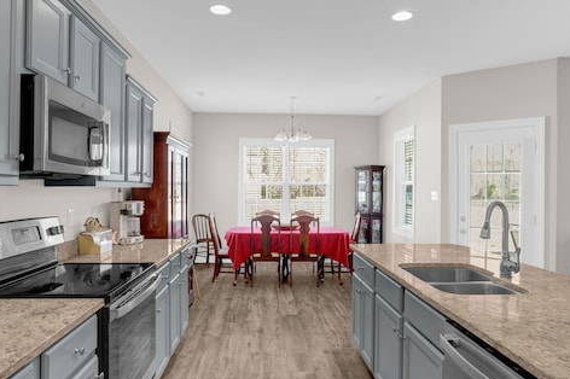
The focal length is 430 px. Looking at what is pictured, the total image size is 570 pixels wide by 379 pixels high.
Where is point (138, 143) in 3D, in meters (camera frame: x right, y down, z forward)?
(-1.16, -0.37, 3.43)

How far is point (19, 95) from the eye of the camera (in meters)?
1.74

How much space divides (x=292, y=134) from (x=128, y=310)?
4.90 metres

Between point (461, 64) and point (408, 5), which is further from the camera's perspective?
point (461, 64)

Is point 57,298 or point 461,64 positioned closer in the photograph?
point 57,298

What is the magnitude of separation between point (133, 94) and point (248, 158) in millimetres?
4598

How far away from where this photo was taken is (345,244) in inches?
234

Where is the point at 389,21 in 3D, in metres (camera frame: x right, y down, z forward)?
(0.87, -1.40, 3.64)

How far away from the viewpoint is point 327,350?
3.53 metres

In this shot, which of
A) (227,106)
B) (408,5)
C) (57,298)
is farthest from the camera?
(227,106)

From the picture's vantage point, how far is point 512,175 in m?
5.00

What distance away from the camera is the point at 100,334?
67.8 inches

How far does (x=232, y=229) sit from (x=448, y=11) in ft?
13.3

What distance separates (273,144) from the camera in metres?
7.89

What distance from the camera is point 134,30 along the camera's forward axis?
12.7 ft

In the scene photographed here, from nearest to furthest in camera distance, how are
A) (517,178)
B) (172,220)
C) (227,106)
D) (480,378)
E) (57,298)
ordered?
(480,378) → (57,298) → (172,220) → (517,178) → (227,106)

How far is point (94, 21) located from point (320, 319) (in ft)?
10.9

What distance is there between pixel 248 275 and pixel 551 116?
4.28 meters

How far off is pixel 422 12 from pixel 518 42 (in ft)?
4.48

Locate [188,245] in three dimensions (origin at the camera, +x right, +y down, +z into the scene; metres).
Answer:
(-0.83, 0.49, 3.74)

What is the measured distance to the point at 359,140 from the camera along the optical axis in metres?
8.06

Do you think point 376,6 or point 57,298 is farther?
point 376,6

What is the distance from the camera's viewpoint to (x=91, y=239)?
296 cm
